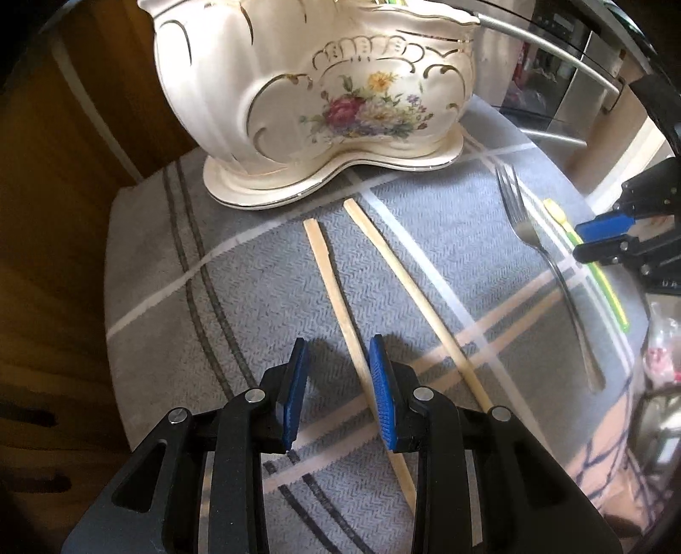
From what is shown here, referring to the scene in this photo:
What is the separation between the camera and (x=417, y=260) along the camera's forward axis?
146 mm

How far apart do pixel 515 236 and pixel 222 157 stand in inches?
7.43

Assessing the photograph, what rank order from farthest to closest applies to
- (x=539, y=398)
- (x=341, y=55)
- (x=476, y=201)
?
(x=476, y=201) > (x=539, y=398) > (x=341, y=55)

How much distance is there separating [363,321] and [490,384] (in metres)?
0.078

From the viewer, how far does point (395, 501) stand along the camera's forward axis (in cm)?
9.5

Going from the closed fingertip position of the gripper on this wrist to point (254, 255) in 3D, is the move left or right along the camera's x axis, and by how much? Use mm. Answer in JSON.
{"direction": "left", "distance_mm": 51}

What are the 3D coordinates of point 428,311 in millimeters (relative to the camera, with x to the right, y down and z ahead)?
(46, 16, 132)

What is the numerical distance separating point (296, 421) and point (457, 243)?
0.133m

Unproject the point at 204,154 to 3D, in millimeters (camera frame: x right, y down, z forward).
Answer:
(-117, -109, 184)

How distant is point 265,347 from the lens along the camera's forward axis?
5.02 inches

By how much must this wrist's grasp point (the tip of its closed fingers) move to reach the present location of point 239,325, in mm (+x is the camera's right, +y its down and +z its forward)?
(-54, -11, 2)

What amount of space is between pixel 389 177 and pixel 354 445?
16.5 centimetres

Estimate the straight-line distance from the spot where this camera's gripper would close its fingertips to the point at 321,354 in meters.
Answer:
0.011

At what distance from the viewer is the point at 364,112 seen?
0.111 m

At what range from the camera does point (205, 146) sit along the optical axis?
108mm

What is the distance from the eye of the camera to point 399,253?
0.484 ft

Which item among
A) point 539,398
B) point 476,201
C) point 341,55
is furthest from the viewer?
point 476,201

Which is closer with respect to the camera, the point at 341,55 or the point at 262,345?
the point at 341,55

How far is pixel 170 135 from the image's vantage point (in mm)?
285

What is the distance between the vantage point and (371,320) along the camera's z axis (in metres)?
0.132

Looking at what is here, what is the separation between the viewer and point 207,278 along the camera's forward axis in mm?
143

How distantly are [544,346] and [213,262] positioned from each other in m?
0.210

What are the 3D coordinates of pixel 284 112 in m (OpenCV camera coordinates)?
(-0.023, -0.070, 0.091)

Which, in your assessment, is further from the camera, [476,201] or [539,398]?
[476,201]

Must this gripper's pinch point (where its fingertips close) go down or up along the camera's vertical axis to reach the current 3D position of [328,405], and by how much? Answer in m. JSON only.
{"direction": "down", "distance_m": 0.025}

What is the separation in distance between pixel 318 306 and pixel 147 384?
4.62 inches

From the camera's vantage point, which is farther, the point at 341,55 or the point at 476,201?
the point at 476,201
